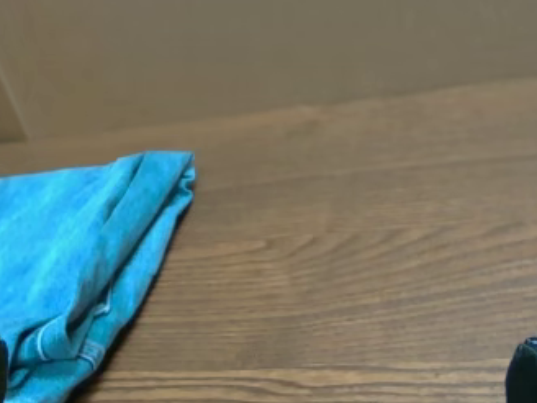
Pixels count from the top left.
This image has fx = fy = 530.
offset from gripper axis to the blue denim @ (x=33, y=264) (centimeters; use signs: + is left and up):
16.2, -15.5
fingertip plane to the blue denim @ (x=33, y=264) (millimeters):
238
